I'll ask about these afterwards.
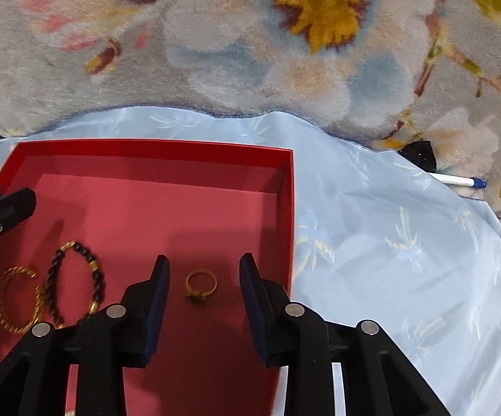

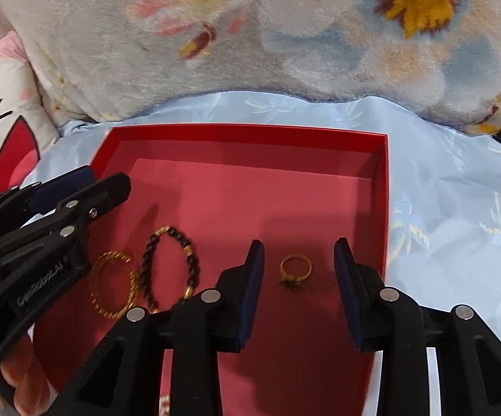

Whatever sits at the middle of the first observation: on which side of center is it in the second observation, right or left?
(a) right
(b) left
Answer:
(a)
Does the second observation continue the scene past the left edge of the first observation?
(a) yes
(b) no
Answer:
(a)
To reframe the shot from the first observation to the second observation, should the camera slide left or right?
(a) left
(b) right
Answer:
(a)
